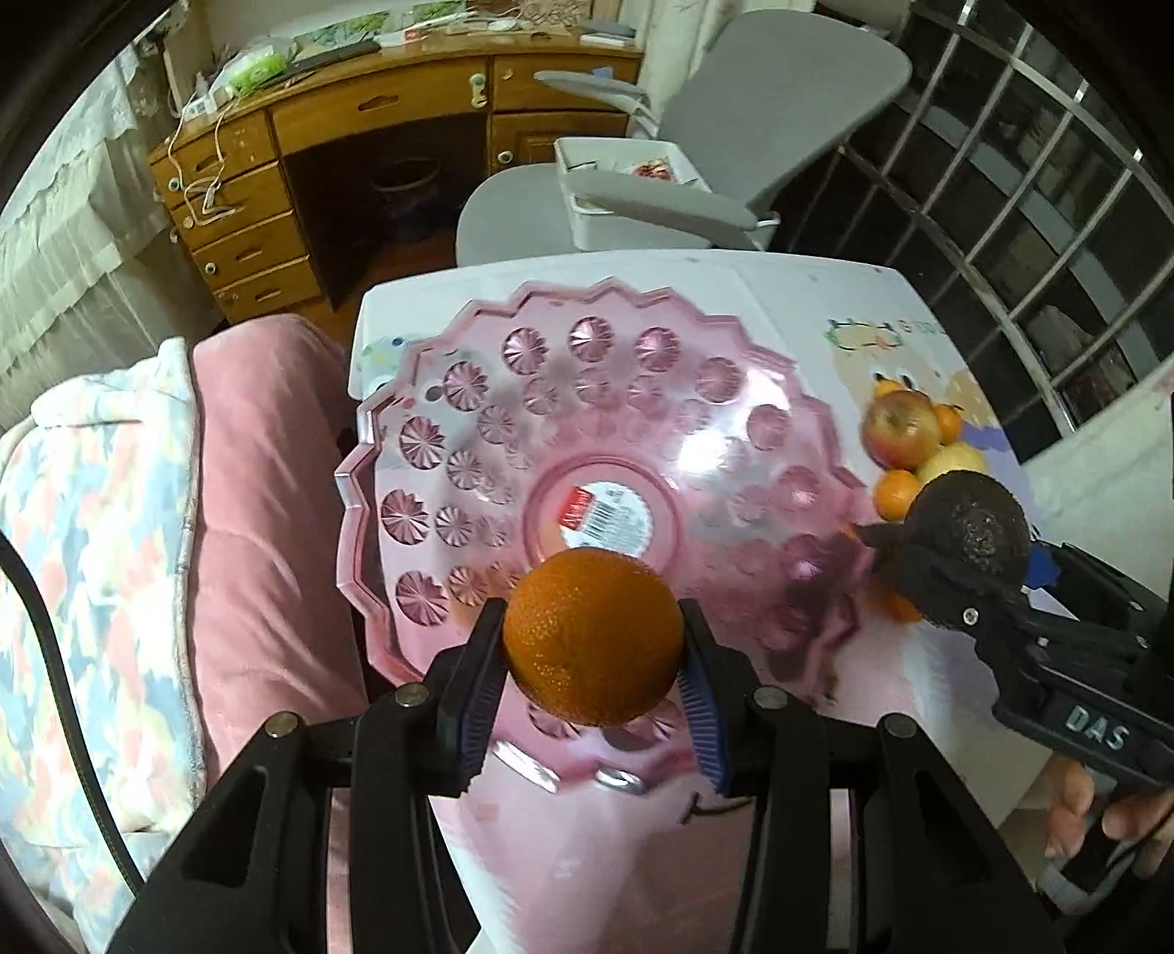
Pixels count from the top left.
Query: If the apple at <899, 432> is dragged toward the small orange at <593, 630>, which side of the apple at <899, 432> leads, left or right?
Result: Left
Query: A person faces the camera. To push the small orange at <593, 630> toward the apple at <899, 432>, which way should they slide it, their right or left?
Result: Left
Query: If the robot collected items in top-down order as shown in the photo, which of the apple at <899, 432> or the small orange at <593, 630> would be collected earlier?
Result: The apple
